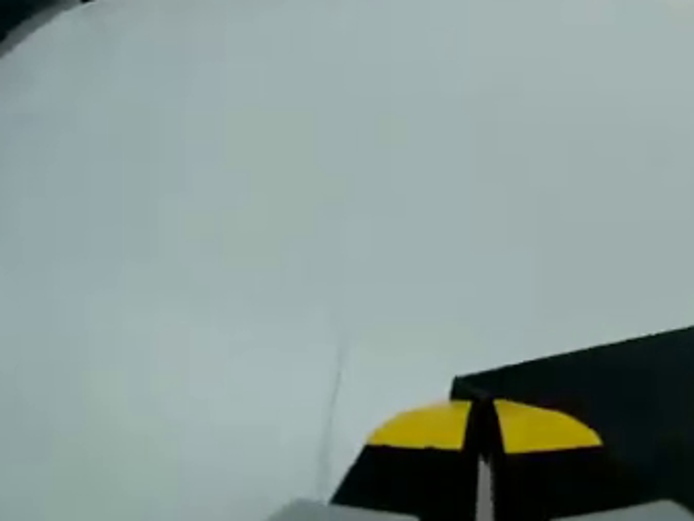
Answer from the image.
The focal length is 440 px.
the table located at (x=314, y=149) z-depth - 0.30 m
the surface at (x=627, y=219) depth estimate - 0.21 m
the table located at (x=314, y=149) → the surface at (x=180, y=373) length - 0.17 m
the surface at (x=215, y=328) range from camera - 0.21 m
